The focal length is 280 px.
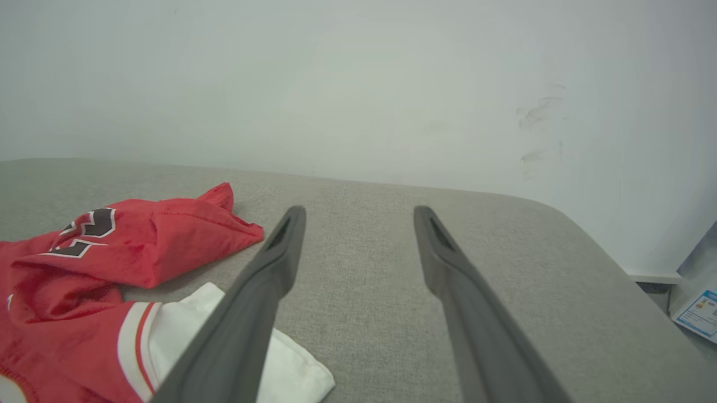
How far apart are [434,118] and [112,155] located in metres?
0.82

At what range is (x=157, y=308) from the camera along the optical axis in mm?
202

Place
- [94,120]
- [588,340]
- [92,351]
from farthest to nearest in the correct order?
[94,120]
[588,340]
[92,351]

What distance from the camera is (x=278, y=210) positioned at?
1.190 ft

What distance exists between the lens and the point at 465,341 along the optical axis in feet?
0.21

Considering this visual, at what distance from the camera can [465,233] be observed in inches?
13.93

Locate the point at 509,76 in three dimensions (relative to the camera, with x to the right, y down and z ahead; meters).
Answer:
(0.294, -0.237, 0.521)

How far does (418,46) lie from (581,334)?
0.50 metres

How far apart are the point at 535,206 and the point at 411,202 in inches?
8.45

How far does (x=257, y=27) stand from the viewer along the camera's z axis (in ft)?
1.72

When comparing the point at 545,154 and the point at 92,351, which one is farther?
the point at 545,154

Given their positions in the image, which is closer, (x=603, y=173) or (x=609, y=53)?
(x=609, y=53)

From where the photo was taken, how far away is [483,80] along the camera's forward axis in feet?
1.74

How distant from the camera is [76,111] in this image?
652mm

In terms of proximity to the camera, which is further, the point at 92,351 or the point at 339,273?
the point at 339,273

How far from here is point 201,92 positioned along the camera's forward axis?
1.953ft

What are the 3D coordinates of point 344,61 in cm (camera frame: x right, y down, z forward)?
(-2.6, -27.1, 53.9)

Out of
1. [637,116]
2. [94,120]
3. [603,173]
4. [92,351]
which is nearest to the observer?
[92,351]

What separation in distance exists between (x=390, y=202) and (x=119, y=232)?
320 millimetres

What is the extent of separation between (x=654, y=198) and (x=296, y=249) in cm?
88.1

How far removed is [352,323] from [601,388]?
0.20 metres

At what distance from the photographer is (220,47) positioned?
1.794 ft

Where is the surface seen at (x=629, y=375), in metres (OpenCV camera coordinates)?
(0.220, 0.143, 0.205)
